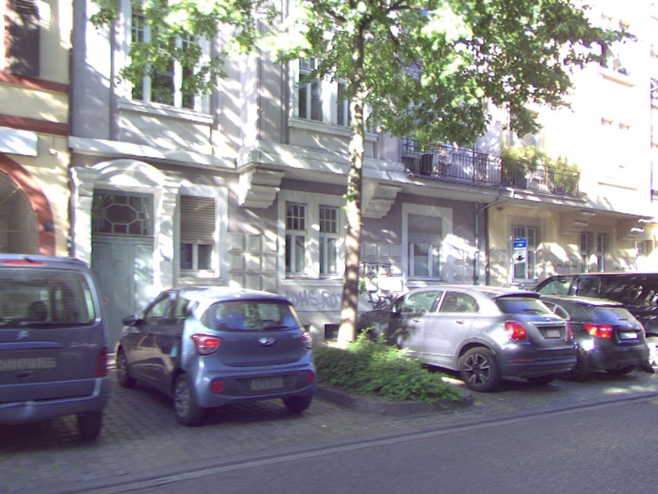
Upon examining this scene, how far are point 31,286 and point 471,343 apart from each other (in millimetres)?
6483

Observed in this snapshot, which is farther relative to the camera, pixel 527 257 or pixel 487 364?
pixel 527 257

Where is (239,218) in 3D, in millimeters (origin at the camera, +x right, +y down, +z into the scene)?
(-2182, -662, 13425)

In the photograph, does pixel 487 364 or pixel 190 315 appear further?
pixel 487 364

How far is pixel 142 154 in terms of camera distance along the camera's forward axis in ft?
39.5

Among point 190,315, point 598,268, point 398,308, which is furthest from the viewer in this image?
point 598,268

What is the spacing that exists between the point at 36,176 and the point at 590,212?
19.5 m

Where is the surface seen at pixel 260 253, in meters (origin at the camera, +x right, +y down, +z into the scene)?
(-1.71, 0.16, 13.70)

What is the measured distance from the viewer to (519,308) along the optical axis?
8848 millimetres

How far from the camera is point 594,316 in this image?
1027cm

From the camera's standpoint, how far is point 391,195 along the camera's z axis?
16.1m

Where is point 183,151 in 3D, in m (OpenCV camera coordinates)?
(-3.29, -2.08, 12.50)

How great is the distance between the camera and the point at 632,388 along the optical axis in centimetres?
931

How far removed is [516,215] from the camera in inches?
782

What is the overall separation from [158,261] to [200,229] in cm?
139

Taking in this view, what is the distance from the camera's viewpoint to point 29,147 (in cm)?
1052

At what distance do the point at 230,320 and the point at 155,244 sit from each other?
6.58 m

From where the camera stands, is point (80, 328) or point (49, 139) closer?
point (80, 328)

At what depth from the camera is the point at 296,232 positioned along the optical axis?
15.0 m

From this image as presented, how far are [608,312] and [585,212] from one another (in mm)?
13021

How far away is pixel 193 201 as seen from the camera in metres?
13.0

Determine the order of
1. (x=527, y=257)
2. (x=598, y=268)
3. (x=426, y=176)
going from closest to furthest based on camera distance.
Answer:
(x=426, y=176)
(x=527, y=257)
(x=598, y=268)

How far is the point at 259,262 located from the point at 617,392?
7.90m
